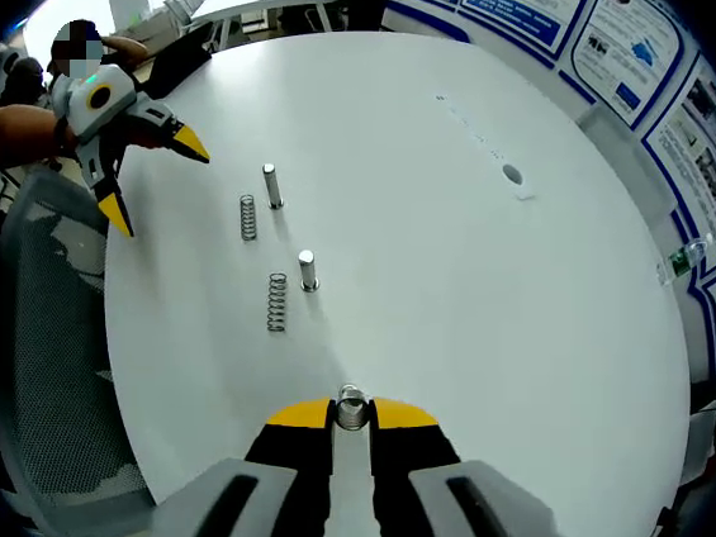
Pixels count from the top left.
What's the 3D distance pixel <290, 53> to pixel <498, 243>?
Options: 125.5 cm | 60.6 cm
60.6 cm
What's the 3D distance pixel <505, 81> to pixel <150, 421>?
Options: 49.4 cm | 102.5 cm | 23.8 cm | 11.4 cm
102.5 cm
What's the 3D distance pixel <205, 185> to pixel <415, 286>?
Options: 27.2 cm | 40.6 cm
27.2 cm
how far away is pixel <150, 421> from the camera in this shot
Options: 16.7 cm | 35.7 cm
16.7 cm
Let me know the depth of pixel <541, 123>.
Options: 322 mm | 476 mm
476 mm
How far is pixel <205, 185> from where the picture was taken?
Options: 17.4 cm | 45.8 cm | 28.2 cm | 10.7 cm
28.2 cm
